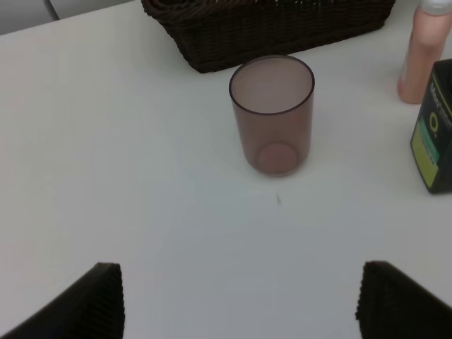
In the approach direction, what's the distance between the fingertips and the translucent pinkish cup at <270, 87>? Approximately 0.275 metres.
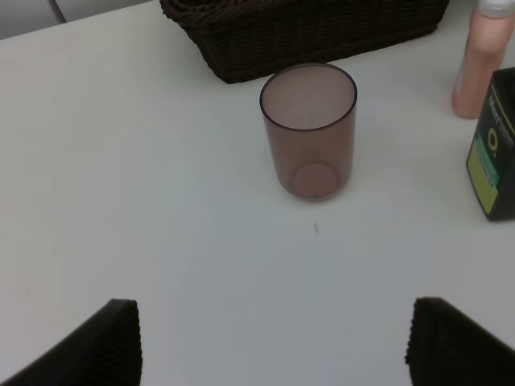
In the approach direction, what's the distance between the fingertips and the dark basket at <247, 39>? Approximately 0.355 metres.
